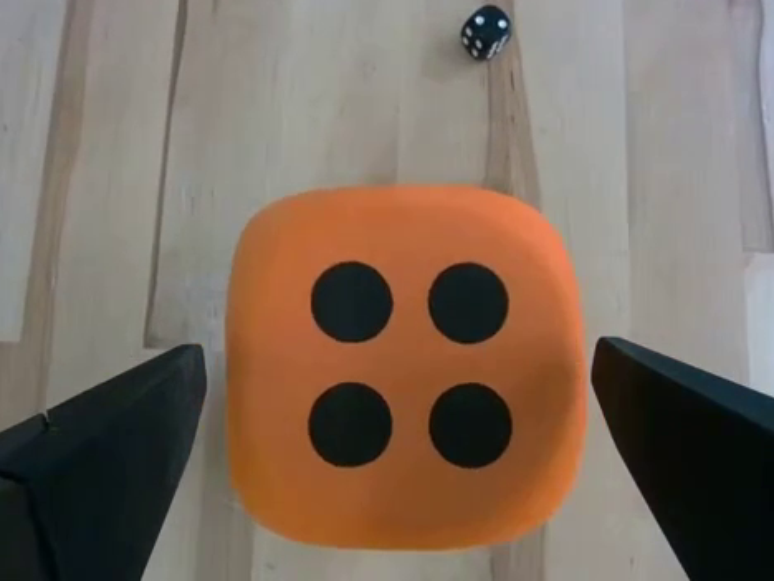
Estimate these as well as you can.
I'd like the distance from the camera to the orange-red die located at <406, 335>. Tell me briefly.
4 in, roughly.
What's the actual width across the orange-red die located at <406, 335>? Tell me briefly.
Looks like 3 in.
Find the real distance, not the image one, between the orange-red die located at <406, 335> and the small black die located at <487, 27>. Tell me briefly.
Just about 5 in.
